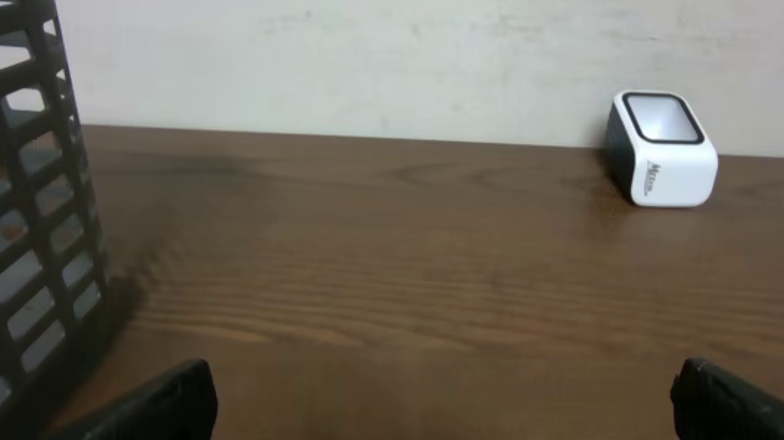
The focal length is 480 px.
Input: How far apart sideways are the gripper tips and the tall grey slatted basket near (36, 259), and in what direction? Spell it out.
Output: left nine inches
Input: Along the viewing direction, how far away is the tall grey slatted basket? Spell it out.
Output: ten inches
